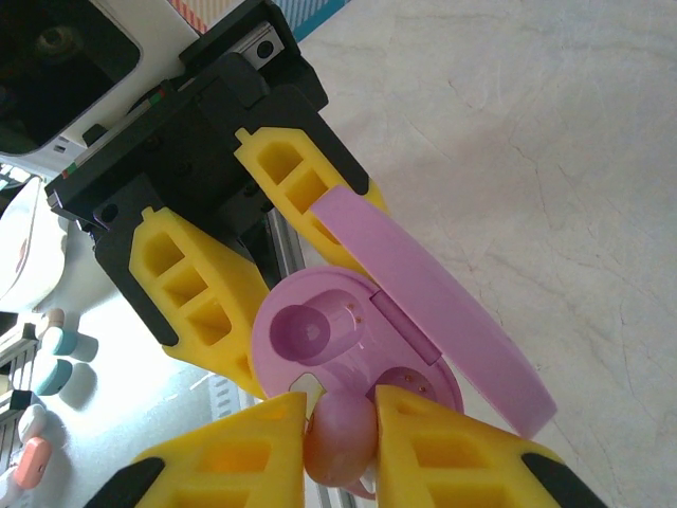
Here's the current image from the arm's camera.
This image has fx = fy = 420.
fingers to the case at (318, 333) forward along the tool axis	0.8 in
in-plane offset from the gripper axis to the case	Left by 0.2 in and up by 0.2 in
